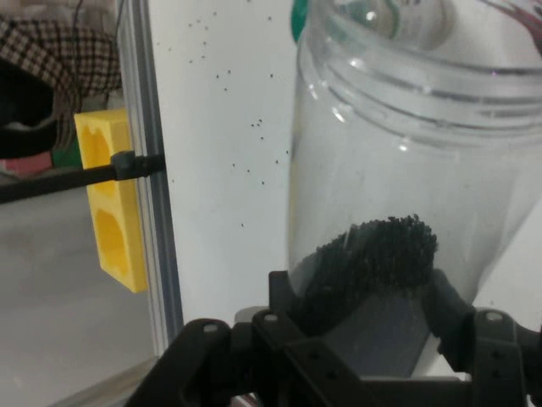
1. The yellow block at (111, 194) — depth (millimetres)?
865 mm
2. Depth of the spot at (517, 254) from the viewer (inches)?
12.5 in
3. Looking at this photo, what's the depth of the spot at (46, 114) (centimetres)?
115.7 cm
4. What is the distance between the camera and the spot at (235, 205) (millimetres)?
556 mm
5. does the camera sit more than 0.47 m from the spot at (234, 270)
yep
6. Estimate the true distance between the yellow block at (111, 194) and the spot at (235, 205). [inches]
15.2 in
